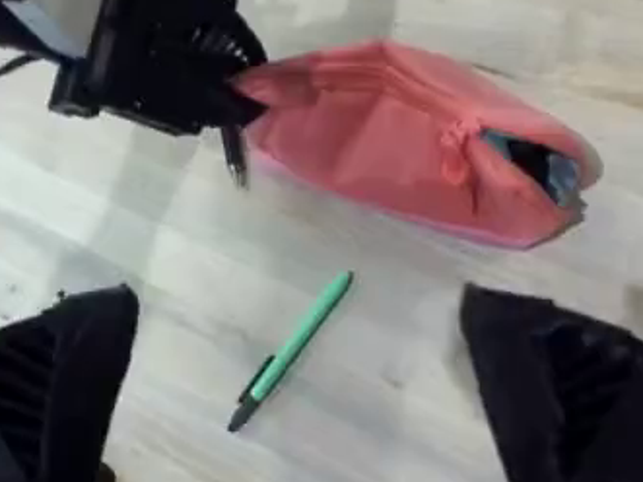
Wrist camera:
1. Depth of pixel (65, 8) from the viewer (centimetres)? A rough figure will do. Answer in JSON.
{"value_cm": 32}
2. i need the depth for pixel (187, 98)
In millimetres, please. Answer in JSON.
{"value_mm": 409}
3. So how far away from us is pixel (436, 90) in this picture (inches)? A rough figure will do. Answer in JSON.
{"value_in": 15}
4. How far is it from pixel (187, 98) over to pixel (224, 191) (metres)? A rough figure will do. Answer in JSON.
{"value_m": 0.13}
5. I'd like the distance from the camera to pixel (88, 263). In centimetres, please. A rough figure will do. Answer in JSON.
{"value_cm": 58}
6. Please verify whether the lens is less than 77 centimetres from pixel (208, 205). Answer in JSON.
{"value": true}
